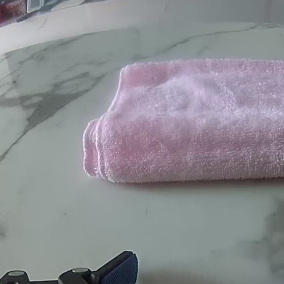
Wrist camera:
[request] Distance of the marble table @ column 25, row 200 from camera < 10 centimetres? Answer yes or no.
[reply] no
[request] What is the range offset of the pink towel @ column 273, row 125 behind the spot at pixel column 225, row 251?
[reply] 2.7 centimetres
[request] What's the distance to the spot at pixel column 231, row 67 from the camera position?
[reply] 28.5 centimetres
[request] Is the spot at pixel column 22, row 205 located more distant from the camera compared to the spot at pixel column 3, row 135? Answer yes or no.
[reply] no
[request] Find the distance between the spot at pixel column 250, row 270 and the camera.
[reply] 14.0 centimetres
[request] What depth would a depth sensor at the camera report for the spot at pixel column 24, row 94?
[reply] 37.2 centimetres
